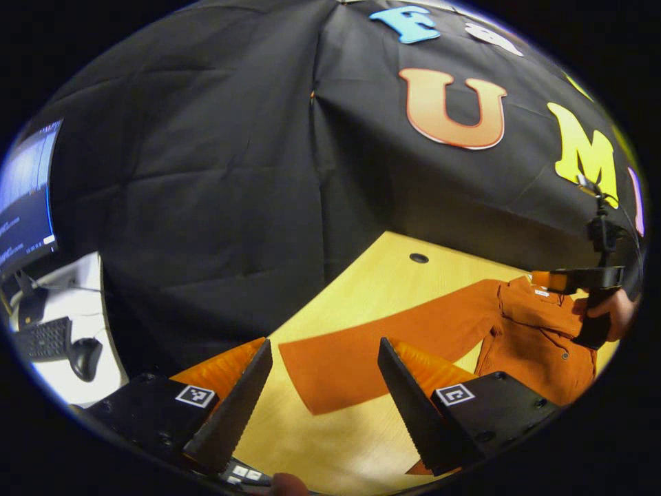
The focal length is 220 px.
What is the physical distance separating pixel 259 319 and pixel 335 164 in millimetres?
652

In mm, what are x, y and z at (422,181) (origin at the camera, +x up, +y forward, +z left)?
(209, 546, -253)

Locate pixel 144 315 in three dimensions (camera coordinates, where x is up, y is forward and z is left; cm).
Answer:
(-25.1, 50.9, 62.4)

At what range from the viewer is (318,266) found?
761 mm

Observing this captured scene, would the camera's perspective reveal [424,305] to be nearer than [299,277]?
Yes

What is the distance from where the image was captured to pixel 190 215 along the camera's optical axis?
510 millimetres

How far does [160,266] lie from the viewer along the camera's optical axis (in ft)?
1.651

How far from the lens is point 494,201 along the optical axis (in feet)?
1.492

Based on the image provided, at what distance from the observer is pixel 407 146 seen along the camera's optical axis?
1.692 feet

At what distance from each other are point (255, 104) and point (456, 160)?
57.4 centimetres

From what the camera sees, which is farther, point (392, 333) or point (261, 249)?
point (261, 249)

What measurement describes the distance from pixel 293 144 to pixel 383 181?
0.291 meters

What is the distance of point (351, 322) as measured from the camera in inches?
13.13

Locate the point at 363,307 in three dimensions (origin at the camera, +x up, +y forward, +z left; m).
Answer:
(-0.118, 0.368, -0.057)

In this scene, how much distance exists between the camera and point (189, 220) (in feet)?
1.679

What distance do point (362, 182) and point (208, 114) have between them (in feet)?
1.686

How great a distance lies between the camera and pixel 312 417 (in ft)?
0.570

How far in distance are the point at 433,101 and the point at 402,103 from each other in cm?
9.0

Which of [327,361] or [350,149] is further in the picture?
[350,149]

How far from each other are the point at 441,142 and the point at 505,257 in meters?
0.424

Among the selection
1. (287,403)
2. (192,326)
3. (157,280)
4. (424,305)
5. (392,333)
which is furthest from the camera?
(192,326)

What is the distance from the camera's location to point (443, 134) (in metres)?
0.452

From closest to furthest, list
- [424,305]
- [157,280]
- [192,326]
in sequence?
[424,305]
[157,280]
[192,326]
